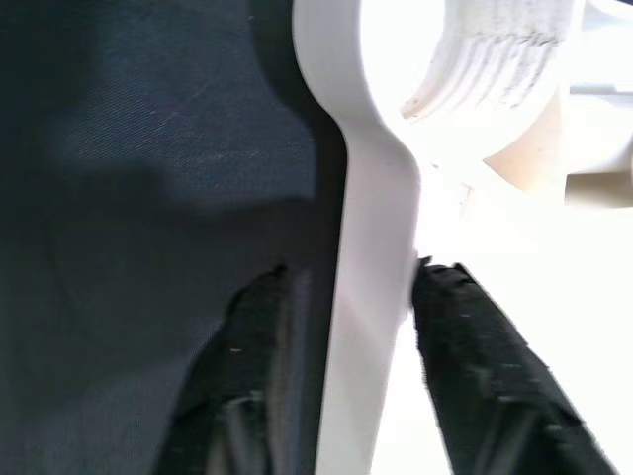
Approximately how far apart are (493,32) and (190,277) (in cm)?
10.5

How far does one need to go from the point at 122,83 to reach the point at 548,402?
105 millimetres

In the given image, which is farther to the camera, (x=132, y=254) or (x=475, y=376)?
(x=132, y=254)

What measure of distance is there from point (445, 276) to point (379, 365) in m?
0.03

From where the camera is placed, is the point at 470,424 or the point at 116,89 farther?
the point at 116,89

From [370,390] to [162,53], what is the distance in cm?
10.2

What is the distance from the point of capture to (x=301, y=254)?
0.427 feet

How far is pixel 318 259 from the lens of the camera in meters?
0.13

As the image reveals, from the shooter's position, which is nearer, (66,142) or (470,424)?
(470,424)

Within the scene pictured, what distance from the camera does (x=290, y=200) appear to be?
0.398 feet

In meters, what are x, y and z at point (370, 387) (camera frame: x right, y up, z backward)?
(0.015, -0.044, -0.113)

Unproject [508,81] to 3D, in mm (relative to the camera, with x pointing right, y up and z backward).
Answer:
(48, 38, -100)

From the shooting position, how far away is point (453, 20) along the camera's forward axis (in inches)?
4.13

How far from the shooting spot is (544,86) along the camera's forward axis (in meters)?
0.10

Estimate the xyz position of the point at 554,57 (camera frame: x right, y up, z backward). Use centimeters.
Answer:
(5.7, 4.2, -9.5)

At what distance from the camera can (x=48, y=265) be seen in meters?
0.10

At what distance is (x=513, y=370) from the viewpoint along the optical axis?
6.5 centimetres

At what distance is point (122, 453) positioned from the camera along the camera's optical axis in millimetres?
131

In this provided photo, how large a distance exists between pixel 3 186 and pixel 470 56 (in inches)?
4.58

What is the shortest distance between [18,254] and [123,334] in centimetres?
3.5

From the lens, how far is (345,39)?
0.251 ft
